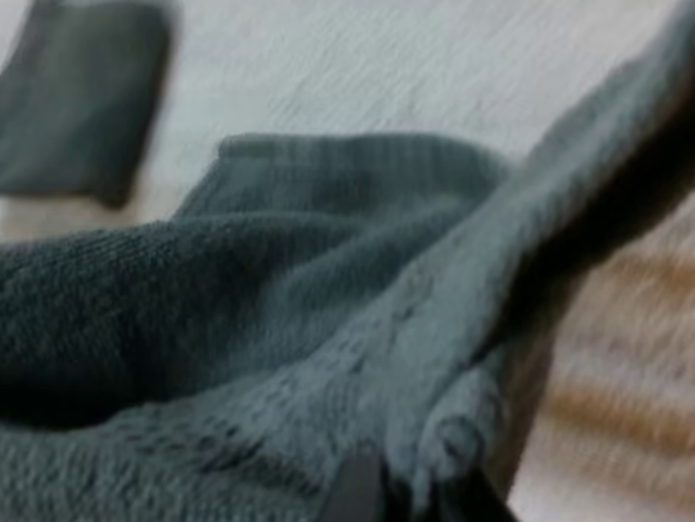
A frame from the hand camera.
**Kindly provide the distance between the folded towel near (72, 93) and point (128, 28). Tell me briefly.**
The vector from the folded towel near (72, 93) to point (128, 28) has a length of 53 millimeters.

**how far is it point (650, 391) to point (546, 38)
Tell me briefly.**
The distance from point (650, 391) to point (546, 38) is 168 millimeters.

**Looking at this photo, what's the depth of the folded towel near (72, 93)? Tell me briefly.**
From the lens, the folded towel near (72, 93) is about 522 millimeters away.

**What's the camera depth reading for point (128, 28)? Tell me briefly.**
Point (128, 28) appears at a camera distance of 512 millimeters.

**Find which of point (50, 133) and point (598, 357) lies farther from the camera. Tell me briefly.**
Between point (50, 133) and point (598, 357), the greater distance from the camera belongs to point (50, 133).

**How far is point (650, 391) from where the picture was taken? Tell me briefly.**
Seen from the camera, point (650, 391) lies at a depth of 338 millimeters.

